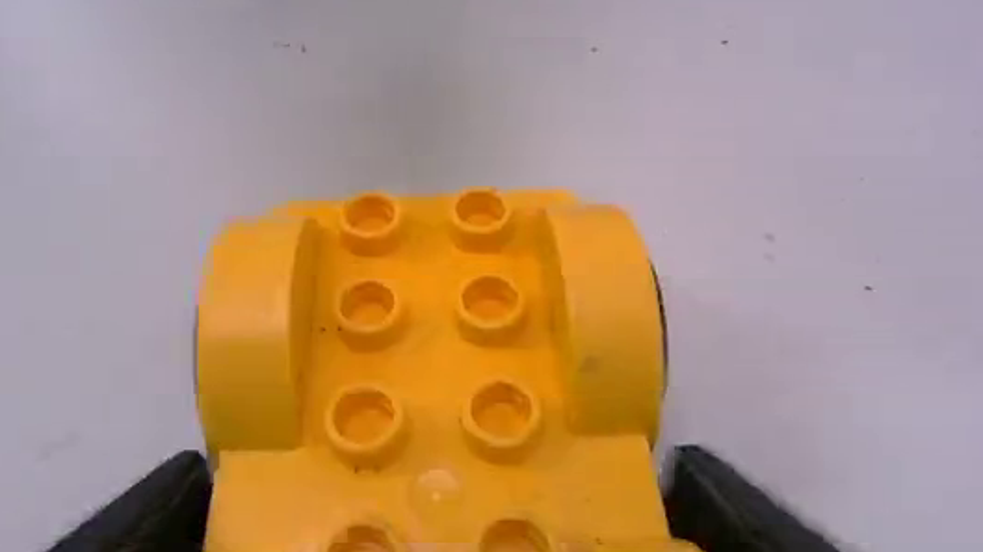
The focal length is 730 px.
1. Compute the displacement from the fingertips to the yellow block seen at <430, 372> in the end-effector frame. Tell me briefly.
It's 0.2cm left, 1.9cm up and 0.1cm forward.
